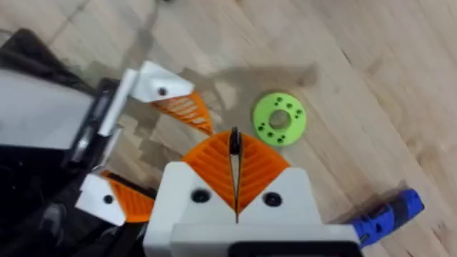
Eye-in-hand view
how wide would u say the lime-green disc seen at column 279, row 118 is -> I'd say 8.9 cm.
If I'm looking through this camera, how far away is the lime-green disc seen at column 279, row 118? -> Roughly 45.2 cm from the viewpoint.
